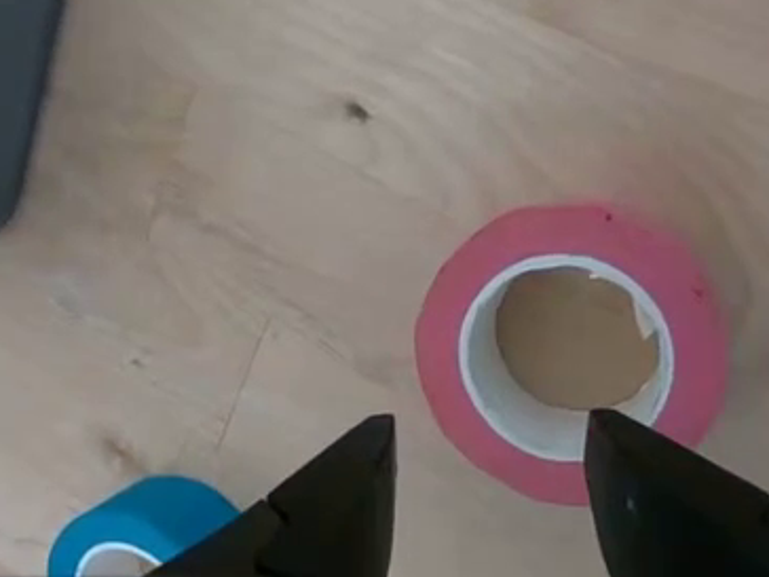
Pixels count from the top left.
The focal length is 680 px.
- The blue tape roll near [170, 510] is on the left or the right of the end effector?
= left
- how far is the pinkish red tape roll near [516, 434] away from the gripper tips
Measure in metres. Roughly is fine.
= 0.04
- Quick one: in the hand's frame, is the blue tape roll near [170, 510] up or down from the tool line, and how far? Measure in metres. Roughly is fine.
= 0.06 down
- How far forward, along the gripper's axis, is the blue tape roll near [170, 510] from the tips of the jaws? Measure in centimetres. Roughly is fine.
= 7
